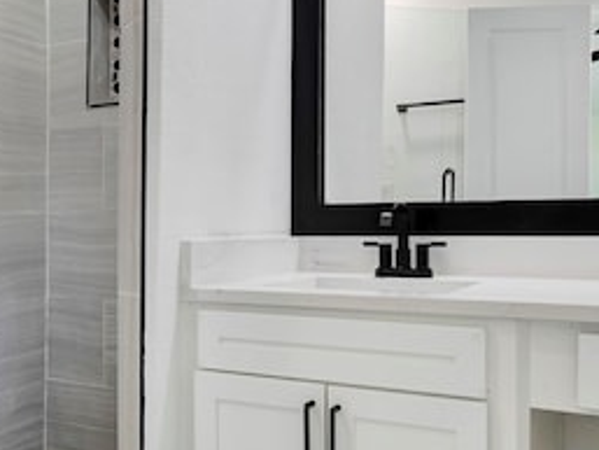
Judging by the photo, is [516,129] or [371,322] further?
[516,129]

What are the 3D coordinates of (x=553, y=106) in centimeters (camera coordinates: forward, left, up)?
(193, -67, 32)

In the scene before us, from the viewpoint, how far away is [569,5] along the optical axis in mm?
1917

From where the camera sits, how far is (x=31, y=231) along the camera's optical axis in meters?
2.64

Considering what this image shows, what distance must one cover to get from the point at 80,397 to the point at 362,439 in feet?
4.79

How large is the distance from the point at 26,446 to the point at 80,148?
43.8 inches

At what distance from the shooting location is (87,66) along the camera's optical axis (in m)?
2.61

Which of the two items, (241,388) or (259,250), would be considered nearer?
(241,388)

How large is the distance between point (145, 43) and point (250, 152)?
467mm

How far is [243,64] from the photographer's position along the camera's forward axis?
79.4 inches

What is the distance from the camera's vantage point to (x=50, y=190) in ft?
8.83

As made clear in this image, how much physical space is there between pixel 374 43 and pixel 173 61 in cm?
67

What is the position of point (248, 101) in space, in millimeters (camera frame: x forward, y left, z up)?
(2041, 148, 353)

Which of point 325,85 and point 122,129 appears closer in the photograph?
point 122,129

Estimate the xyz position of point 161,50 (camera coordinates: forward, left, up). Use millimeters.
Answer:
(1723, 334, 423)

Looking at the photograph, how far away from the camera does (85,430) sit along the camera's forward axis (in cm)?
261

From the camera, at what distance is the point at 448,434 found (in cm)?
144

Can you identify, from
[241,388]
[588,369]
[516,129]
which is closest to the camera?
[588,369]

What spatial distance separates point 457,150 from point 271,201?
1.84 ft

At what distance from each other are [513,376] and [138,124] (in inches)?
39.9

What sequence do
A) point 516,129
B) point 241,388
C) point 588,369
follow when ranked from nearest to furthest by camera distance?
1. point 588,369
2. point 241,388
3. point 516,129

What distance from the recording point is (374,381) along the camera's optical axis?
1.52 metres

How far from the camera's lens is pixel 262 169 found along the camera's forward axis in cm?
211
